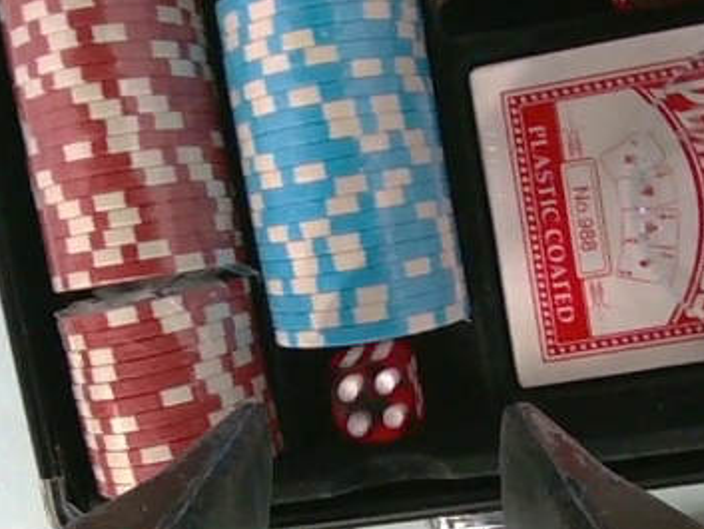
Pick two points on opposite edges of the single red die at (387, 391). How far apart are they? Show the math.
Physical size ≈ 1.8 cm
Edge pixels: (331, 401), (419, 387)
Apparent size = √((419 - 331)² + (401 - 387)²) = 89 px
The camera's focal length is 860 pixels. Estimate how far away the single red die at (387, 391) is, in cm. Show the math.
Depth = focal length · physical size / apparent size = 860 · 1.8 / 89 = 17.4 cm
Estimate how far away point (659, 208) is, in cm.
16.5
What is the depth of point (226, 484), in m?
0.11
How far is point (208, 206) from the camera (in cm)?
16.7
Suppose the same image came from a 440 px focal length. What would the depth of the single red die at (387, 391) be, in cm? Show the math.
Depth = focal length · physical size / apparent size = 440 · 1.8 / 89 = 8.9 cm
